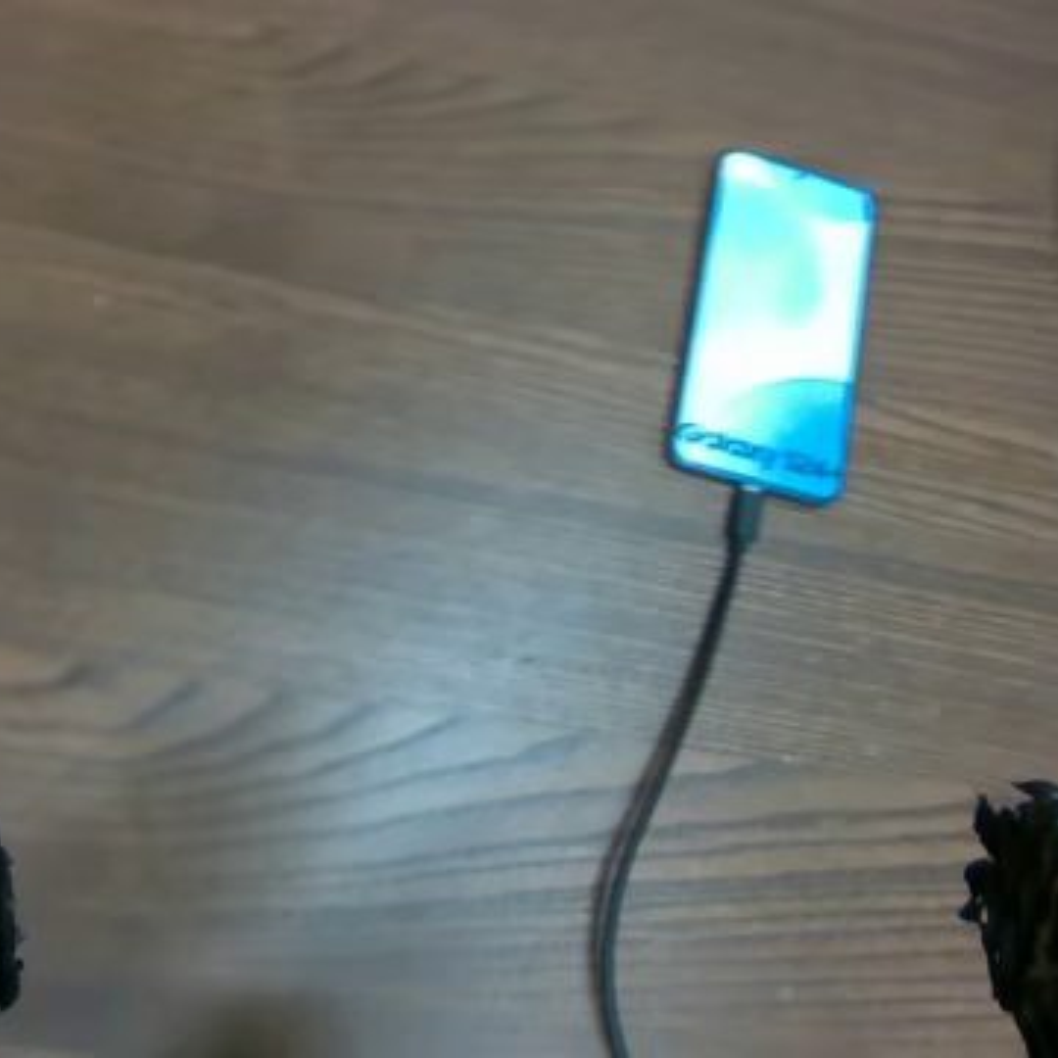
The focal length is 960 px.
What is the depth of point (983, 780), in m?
0.382
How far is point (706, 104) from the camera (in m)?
0.447
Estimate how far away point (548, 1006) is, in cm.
33.2
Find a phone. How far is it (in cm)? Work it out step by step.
Pixel: (774, 348)
Endpoints: (696, 314), (858, 342)
Apparent size = sqrt((858 - 696)^2 + (342 - 314)^2) = 164 px
Actual size: about 7.4 cm
Depth = focal length * actual size / apparent size = 960 * 7.4 / 164 = 43.3 cm
